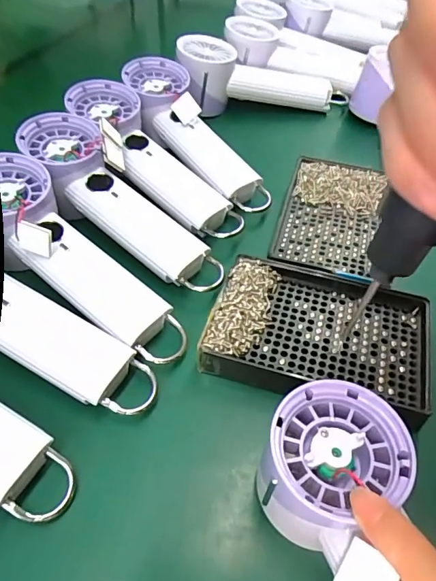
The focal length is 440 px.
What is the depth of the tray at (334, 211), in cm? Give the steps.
Edges: (338, 162), (318, 270)
True span ≈ 8.9 cm
Span in the image = sqrt((338 - 318)^2 + (270 - 162)^2) = 110 px
Depth = focal length * true span / span in the image = 440 * 8.9 / 110 = 35.6 cm
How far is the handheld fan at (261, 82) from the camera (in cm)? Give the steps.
Edges: (194, 100), (343, 94)
True span ≈ 16.5 cm
Span in the image = sqrt((343 - 194)^2 + (100 - 94)^2) = 149 px
Depth = focal length * true span / span in the image = 440 * 16.5 / 149 = 48.7 cm
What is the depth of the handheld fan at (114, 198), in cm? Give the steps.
Edges: (35, 116), (200, 292)
True span ≈ 18.6 cm
Span in the image = sqrt((200 - 35)^2 + (292 - 116)^2) = 241 px
Depth = focal length * true span / span in the image = 440 * 18.6 / 241 = 34.0 cm
